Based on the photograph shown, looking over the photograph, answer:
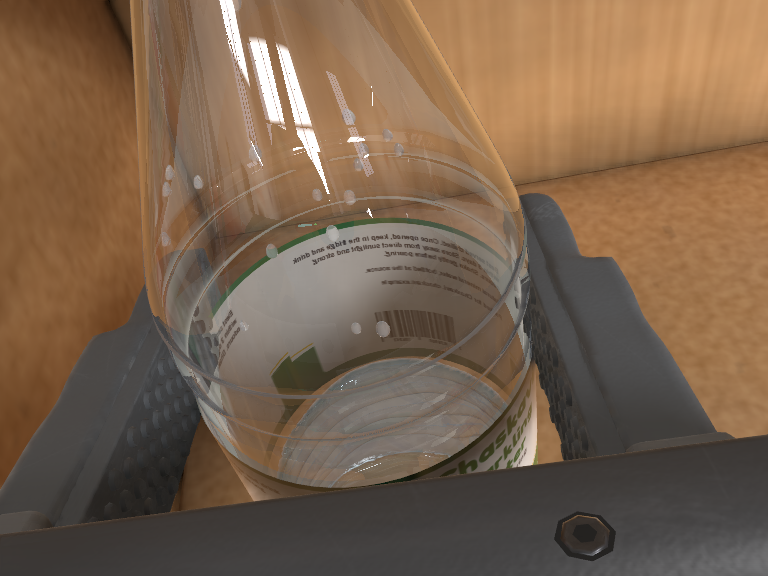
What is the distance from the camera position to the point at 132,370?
114 mm

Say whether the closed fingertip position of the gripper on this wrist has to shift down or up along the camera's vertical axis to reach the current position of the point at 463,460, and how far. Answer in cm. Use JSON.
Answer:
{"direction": "down", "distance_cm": 3.3}

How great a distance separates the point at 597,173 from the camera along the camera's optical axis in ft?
1.286

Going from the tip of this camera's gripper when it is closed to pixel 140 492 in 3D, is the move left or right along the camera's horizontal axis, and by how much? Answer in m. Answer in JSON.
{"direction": "left", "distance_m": 0.030}

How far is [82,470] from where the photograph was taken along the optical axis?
96 millimetres

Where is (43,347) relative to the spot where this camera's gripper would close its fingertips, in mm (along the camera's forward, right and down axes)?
(62, -98, 23)

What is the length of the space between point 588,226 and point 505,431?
26.4 cm

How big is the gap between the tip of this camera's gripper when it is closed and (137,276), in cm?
17.0

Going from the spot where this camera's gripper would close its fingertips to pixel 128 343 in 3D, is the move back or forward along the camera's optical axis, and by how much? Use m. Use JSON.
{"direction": "back", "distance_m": 0.033}

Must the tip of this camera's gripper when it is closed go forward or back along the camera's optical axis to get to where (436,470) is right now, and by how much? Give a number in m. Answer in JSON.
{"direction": "back", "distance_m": 0.039}

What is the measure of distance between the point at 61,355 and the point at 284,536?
0.609 ft

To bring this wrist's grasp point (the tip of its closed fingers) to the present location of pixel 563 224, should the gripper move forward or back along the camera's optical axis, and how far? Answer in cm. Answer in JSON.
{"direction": "back", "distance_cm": 2.2}

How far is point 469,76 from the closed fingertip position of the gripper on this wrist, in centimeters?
22.4

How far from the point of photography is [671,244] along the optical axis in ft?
1.139

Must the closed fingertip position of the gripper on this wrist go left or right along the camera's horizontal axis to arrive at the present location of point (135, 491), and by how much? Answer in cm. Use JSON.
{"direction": "left", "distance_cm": 3.1}

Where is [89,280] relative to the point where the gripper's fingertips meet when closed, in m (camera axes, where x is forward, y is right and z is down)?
(0.098, -0.099, 0.003)

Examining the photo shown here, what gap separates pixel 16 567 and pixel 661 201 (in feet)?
1.177

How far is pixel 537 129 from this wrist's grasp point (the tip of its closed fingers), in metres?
0.250

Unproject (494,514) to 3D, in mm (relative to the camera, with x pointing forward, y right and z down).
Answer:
(61, 10, 20)

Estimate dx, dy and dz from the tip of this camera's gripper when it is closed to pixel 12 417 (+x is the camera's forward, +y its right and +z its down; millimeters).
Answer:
(41, -96, 41)
